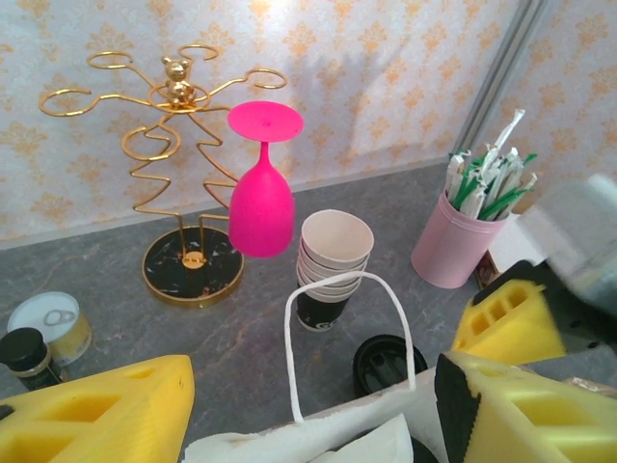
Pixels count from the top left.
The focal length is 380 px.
The straight-line distance between the surface at (501, 72) and the loose black lid at (388, 362) is 702 mm.
Depth-wise, the loose black lid at (388, 362) exceeds the surface at (185, 386) by 381 mm.
The depth of the surface at (458, 226) is 565 mm.
The distance between the camera and the surface at (501, 72) comes out to 824 mm.
Comparing the surface at (31, 369) with the surface at (266, 419), the object at greater depth is the surface at (266, 419).
The camera sees the surface at (246, 42) at a depth of 585 mm.
The vector from the surface at (458, 226) to the surface at (455, 430) has a length of 525 mm.
The surface at (455, 430) lies at roughly 81 mm from the camera.
